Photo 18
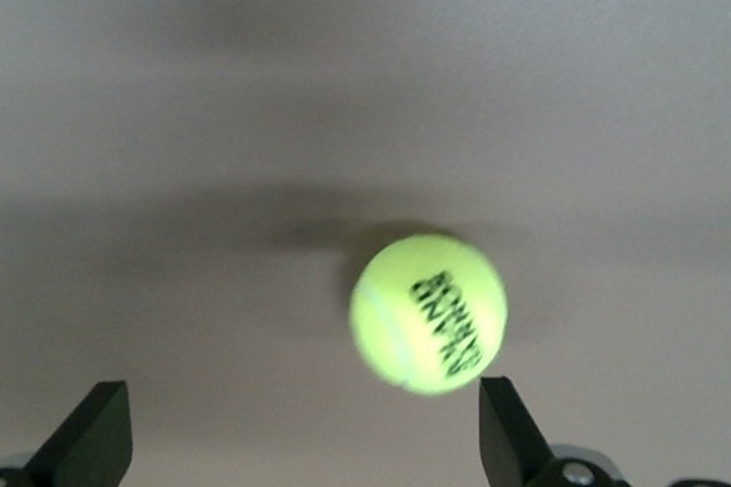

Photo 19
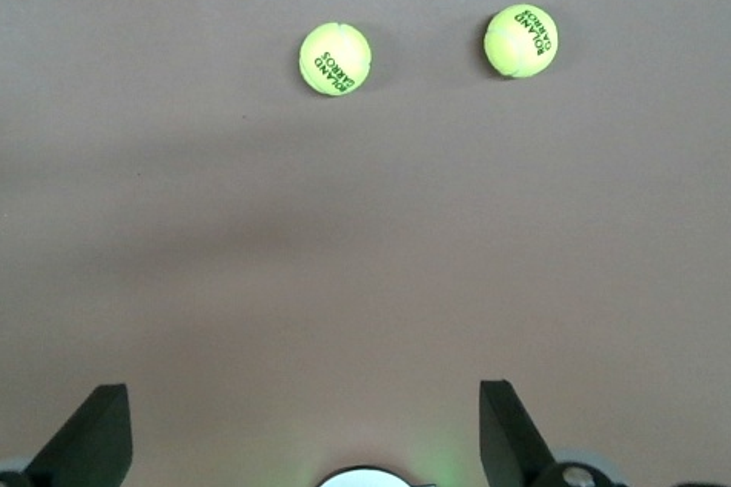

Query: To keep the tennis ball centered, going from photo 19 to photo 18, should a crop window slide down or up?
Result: down
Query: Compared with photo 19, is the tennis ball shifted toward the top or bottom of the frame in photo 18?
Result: bottom
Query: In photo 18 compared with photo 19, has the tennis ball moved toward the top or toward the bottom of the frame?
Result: toward the bottom
